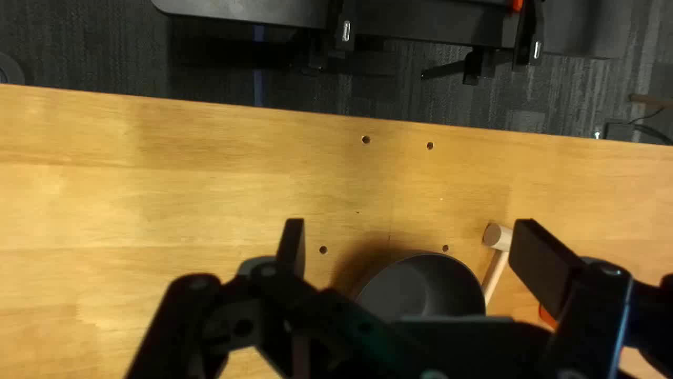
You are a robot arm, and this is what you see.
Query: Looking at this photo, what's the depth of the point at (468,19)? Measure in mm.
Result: 485mm.
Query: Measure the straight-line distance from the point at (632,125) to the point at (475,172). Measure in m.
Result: 1.577m.
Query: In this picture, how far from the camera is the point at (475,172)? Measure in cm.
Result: 49.3cm.
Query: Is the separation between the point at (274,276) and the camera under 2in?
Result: Nope.
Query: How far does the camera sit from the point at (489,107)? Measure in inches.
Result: 55.6in.
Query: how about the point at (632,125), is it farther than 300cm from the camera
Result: Nope.
